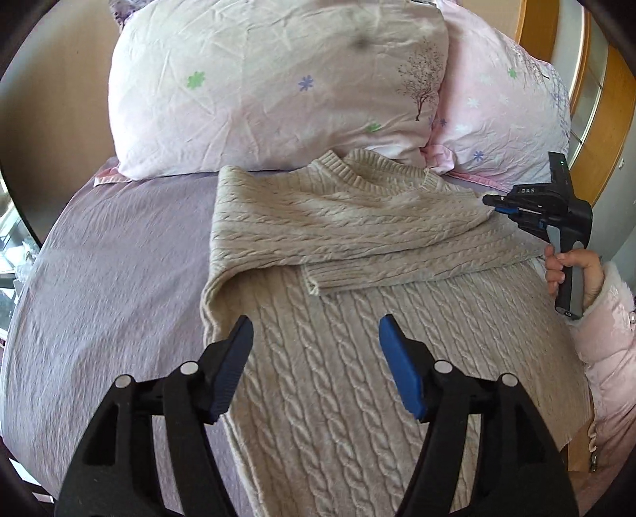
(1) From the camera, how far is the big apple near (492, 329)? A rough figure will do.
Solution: I can't spot any big apple.
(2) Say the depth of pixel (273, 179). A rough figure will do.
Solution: approx. 12 in
